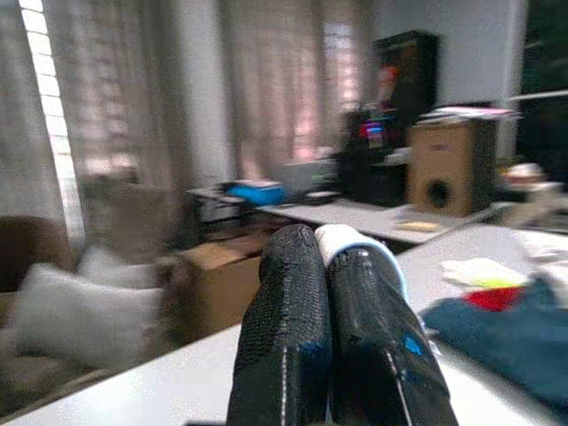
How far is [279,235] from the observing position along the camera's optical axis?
0.304ft

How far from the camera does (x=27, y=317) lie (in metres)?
0.963

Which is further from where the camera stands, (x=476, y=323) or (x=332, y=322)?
(x=476, y=323)

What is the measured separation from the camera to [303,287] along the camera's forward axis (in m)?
0.067

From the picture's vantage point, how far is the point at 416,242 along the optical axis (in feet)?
3.344

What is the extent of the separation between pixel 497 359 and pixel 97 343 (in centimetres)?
95.3

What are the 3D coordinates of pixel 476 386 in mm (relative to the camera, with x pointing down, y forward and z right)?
(230, 482, 252)

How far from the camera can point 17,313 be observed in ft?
3.186

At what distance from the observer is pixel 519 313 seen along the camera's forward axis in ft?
1.667

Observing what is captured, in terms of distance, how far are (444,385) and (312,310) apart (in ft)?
0.082

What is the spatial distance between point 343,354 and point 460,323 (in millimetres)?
565

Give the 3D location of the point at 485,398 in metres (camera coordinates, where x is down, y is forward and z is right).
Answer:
(0.235, 0.462, 0.254)

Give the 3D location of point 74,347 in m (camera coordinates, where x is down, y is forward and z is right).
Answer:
(0.357, 0.968, -0.574)

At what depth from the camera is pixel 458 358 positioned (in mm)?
537

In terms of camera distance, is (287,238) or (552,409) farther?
(552,409)

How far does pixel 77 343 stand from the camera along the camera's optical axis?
96.8 cm

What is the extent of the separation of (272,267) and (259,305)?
0.011 metres

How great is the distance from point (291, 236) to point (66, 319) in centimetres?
109.6

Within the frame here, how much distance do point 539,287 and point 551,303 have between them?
0.110 ft

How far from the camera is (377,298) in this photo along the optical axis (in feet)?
0.217
